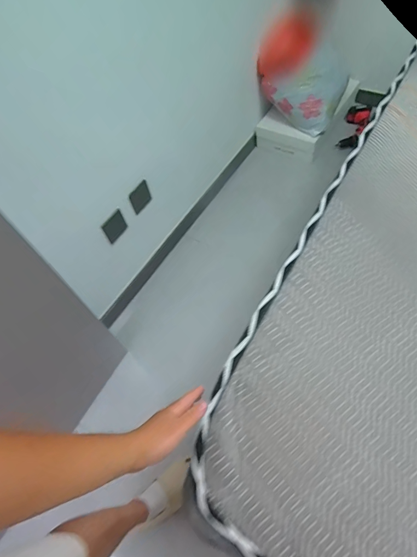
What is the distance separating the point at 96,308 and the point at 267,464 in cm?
83.6

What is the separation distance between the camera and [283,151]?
1564 mm

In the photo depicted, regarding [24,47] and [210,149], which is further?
[210,149]

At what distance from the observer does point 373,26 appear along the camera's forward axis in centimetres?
145.3

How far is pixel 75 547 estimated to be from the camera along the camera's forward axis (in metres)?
0.590

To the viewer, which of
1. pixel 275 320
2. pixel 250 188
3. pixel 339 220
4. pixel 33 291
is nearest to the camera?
pixel 275 320

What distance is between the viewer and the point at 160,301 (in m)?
1.439

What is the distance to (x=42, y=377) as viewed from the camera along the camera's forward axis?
2.876ft

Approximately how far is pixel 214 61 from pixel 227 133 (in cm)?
36.4

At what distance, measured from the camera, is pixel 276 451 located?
52.5 cm

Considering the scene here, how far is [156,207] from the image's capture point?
1256 millimetres

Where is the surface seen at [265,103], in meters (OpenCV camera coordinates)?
(0.234, -0.724, 1.486)

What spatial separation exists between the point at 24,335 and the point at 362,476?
737mm

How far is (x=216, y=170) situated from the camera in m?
1.464

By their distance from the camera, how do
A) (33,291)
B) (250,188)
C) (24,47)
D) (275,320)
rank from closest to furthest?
(24,47) < (275,320) < (33,291) < (250,188)

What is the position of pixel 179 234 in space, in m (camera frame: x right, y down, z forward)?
(-0.116, -0.179, 1.446)

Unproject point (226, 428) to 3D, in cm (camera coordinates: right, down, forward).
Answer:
(2.6, 22.2, 52.9)

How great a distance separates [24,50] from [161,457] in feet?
1.556

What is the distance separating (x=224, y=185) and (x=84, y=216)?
2.468ft

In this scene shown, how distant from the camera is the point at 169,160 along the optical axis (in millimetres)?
1118

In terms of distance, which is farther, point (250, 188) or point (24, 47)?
point (250, 188)

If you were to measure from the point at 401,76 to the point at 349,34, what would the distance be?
2.788 ft

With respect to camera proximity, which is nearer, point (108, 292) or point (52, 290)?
point (52, 290)
